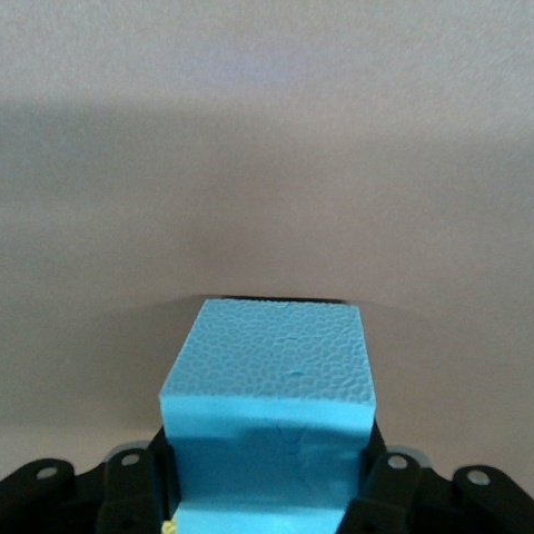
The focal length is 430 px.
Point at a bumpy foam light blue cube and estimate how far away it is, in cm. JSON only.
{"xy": [267, 397], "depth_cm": 11.5}
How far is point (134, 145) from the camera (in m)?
0.15
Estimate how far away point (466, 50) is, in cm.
13.5
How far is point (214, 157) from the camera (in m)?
0.15
